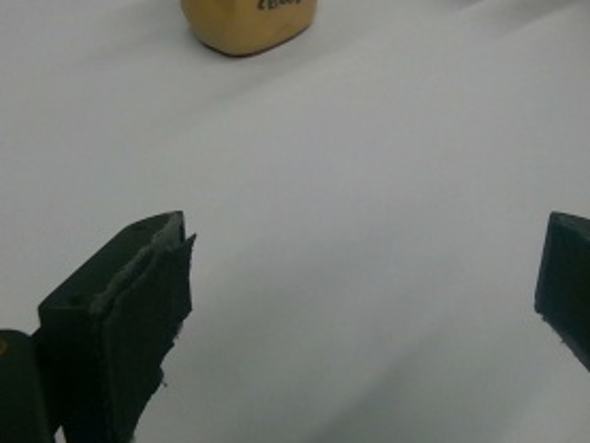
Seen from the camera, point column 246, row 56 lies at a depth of 11.2 in.
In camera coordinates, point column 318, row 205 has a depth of 8.4 in.
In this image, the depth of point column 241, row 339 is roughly 7.0 in.
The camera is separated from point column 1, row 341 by 2.6 in.
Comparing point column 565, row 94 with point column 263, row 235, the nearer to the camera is point column 263, row 235.
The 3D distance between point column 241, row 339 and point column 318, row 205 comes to 2.8 in.
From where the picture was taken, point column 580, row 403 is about 6.2 in away.
